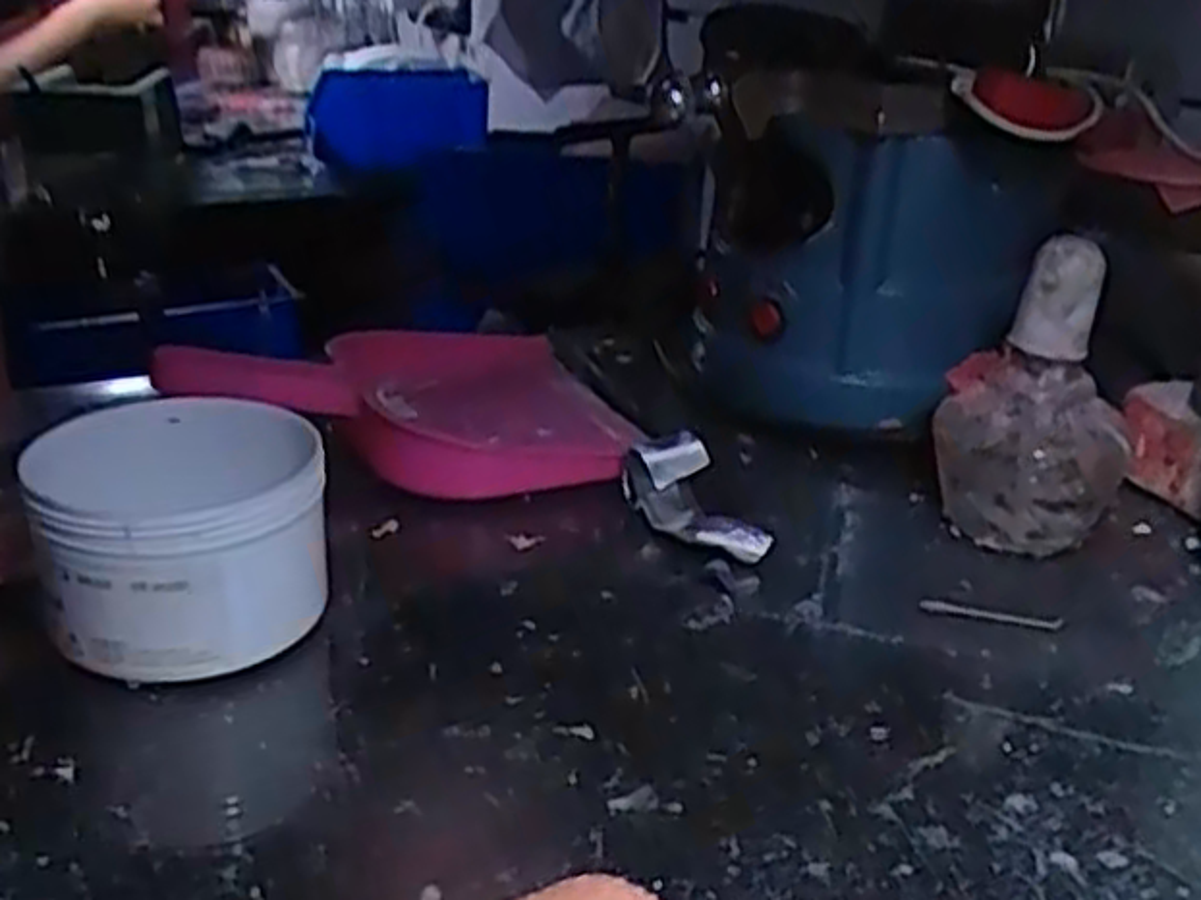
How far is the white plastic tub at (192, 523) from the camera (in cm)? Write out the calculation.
Edges: (30, 534), (325, 534)
True span ~ 9.8 cm
Apparent span = 325 - 30 = 295 px
Focal length ~ 1240 px
Distance = focal length * true span / apparent span = 1240 * 9.8 / 295 = 41.2 cm
